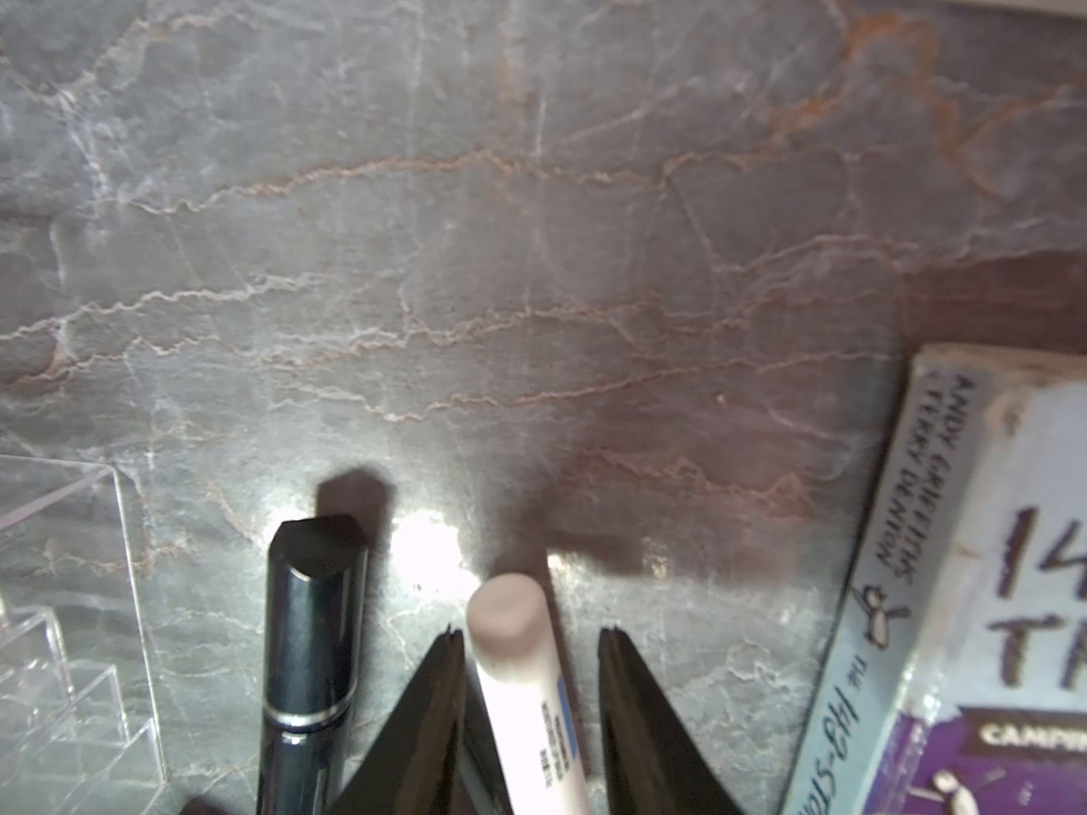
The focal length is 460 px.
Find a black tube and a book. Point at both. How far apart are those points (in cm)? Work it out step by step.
Black tube: at (317, 547), depth ≈ 9.7 cm
Book: at (1001, 700), depth ≈ 8.8 cm
Offset across the image ≈ 13.9 cm
Depth offset = 9.7 - 8.8 = 0.9 cm
Distance = sqrt(offset across the image^2 + depth offset^2) = sqrt(13.9^2 + 0.9^2) = 13.9 cm
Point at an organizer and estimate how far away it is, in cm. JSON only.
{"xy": [18, 711], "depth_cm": 13.0}
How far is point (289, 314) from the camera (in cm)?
9.9
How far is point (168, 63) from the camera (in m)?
0.088
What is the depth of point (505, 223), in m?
0.092
